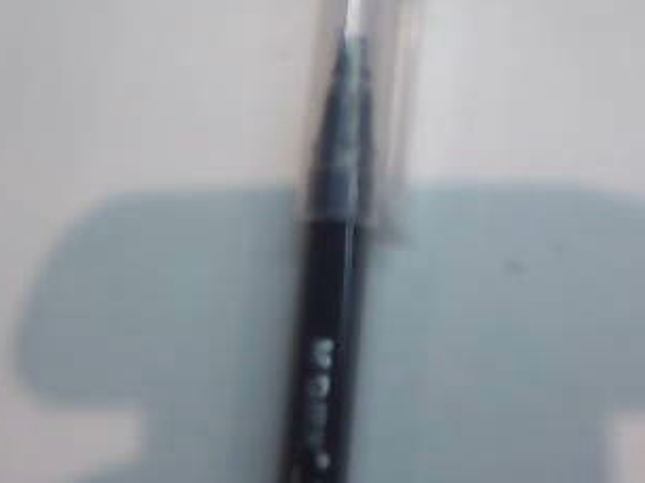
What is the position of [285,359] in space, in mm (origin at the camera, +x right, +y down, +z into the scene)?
(-4, 14, 113)

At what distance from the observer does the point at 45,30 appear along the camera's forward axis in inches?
4.98

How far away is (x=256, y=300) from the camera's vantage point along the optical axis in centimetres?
11.5

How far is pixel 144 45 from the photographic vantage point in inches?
4.89

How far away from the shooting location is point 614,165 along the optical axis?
11.3cm

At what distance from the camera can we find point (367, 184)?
11.6cm

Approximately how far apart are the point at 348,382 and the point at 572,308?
2.7cm

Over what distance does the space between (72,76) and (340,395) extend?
0.06 m

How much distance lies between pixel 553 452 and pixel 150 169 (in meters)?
0.06

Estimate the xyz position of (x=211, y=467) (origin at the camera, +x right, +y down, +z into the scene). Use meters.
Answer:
(-0.013, 0.026, 0.111)

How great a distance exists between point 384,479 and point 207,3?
0.210ft

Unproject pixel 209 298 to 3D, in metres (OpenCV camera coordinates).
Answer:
(-0.014, 0.007, 0.116)

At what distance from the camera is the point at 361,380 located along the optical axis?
11.1 cm

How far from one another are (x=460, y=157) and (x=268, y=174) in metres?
0.02

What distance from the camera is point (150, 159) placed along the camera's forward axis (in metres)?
0.12

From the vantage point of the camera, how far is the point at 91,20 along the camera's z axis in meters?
0.13

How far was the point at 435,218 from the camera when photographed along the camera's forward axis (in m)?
0.11

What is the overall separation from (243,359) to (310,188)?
0.02 metres
